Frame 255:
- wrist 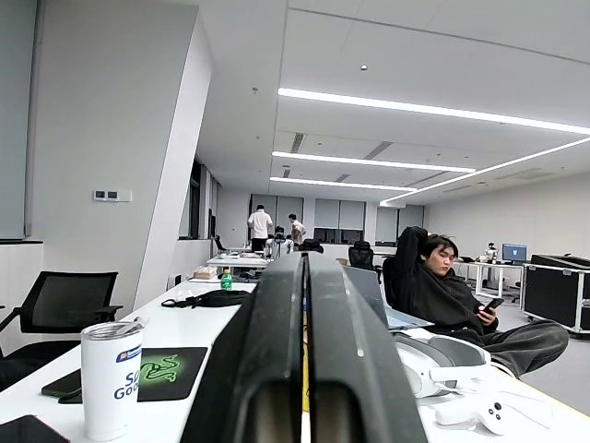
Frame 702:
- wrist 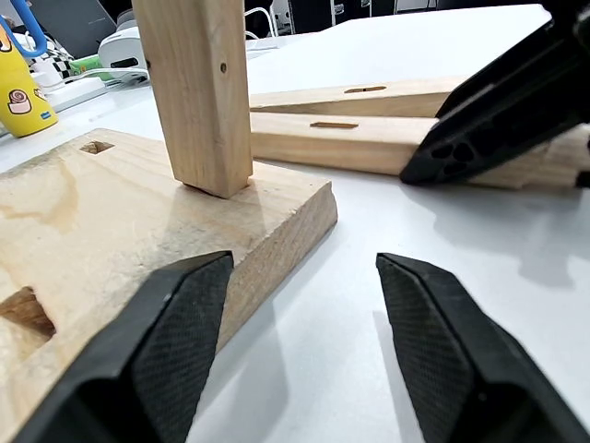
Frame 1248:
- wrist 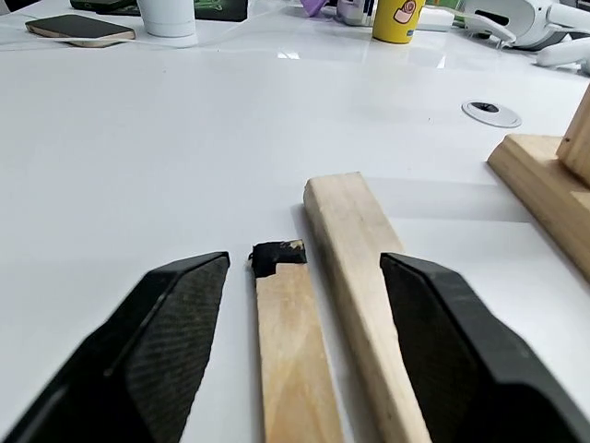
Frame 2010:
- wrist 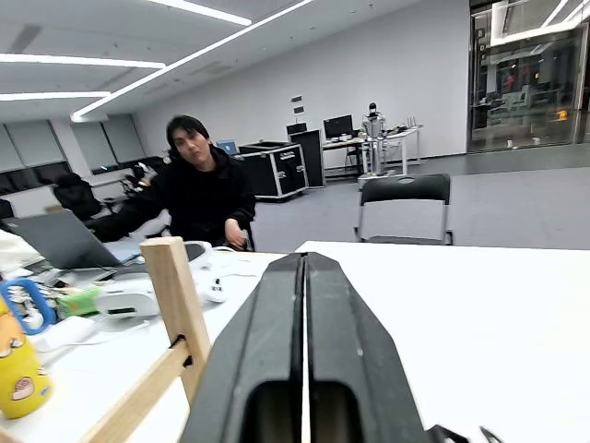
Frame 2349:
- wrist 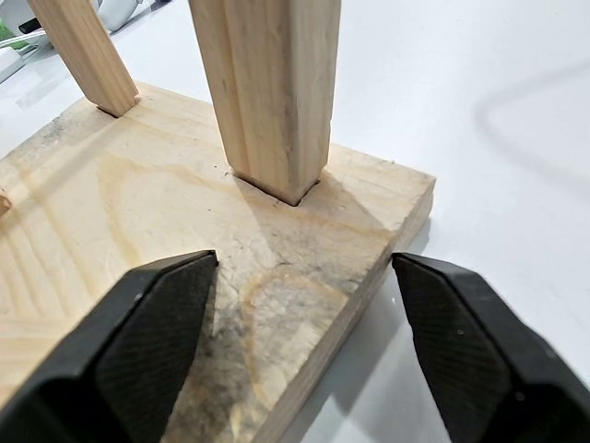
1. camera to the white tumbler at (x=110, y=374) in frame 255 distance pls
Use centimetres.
About 42.8 cm
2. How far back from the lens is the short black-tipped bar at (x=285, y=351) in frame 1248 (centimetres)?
About 10.6 cm
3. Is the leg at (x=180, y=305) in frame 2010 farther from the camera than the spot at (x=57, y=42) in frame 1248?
No
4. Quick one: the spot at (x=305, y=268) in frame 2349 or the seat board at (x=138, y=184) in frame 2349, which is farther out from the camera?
The seat board at (x=138, y=184) in frame 2349
